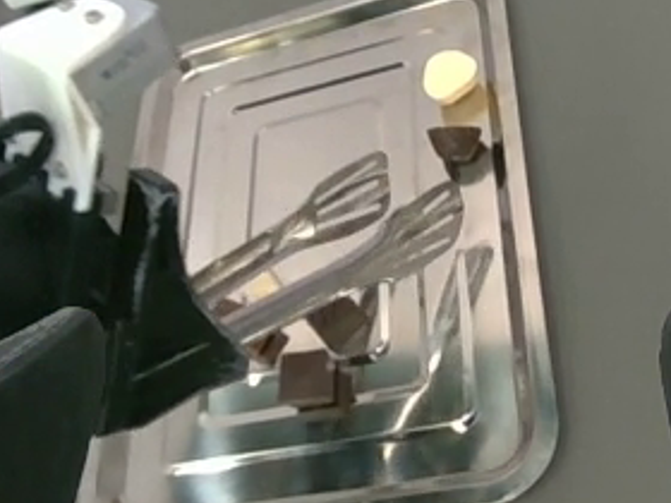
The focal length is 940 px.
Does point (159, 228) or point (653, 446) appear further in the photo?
point (653, 446)

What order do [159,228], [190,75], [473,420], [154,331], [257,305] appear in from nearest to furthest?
[159,228] → [154,331] → [473,420] → [257,305] → [190,75]

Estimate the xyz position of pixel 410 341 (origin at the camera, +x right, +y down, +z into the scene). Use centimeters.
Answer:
(4.0, 4.6, 49.1)

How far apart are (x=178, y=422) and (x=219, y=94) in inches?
9.10

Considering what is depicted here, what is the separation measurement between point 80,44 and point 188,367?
144 mm

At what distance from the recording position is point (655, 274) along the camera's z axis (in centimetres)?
45.2

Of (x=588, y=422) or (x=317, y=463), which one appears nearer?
(x=588, y=422)

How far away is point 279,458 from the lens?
0.491 m

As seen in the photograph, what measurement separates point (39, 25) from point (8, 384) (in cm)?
23.3

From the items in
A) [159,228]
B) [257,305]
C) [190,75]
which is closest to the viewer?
[159,228]

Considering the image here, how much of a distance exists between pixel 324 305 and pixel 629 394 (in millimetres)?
167

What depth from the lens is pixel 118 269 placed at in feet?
1.154

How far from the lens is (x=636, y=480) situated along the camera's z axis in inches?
16.17

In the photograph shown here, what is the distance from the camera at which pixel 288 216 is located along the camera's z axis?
0.561 metres

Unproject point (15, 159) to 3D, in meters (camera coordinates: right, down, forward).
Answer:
(-0.111, -0.033, 0.335)

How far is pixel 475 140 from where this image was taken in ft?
1.724

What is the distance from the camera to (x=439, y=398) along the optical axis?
18.47 inches

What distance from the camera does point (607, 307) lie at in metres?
0.454

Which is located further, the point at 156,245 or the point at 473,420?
the point at 473,420

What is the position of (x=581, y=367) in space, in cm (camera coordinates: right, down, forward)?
(11.8, 5.5, 44.6)

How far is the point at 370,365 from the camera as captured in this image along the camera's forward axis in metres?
0.495

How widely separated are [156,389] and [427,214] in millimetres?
201
